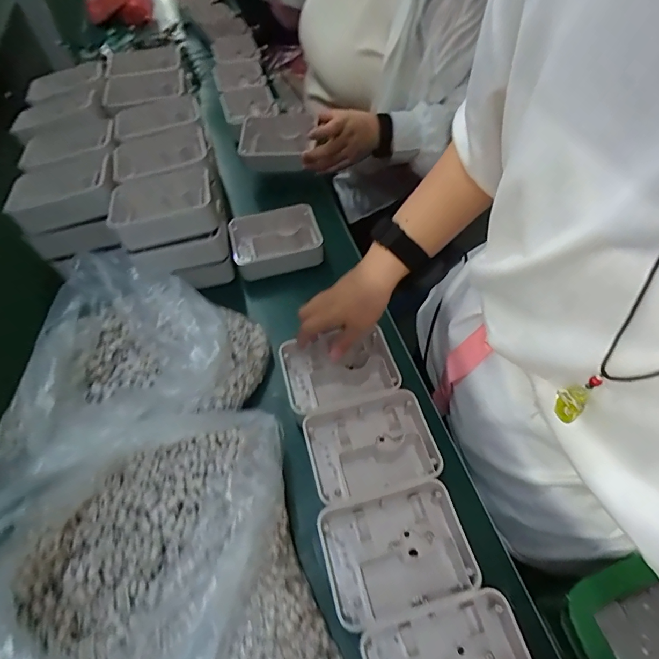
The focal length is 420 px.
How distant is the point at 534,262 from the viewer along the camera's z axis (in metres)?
0.223

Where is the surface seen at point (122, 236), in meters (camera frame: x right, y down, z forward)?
(-0.252, -0.113, 0.511)

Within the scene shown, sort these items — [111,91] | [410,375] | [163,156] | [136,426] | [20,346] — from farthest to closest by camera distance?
1. [20,346]
2. [111,91]
3. [163,156]
4. [410,375]
5. [136,426]

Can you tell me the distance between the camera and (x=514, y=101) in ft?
0.797

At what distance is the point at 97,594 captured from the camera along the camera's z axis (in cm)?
35.6

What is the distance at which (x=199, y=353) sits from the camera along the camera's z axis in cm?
43.7

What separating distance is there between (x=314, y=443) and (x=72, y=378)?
0.929ft

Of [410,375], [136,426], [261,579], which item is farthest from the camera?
[410,375]

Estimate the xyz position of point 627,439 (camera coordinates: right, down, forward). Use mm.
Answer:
(153, 56, 216)

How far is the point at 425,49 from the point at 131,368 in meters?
0.654

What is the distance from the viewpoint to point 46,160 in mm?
588

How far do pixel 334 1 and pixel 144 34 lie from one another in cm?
49.5

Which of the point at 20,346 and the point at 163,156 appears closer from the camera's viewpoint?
the point at 163,156

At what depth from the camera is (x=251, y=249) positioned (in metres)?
0.631

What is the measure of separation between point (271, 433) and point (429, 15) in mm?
656

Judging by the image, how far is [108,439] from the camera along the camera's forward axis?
0.367m

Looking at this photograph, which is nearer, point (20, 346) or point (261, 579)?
point (261, 579)

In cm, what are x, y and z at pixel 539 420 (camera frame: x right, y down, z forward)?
(15.9, 6.9, 31.9)

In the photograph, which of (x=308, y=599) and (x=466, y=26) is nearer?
(x=308, y=599)

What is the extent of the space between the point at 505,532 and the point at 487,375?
18.2 cm

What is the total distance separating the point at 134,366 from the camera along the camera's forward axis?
49.4 centimetres

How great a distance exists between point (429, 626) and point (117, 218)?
549mm

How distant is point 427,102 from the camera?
2.414ft
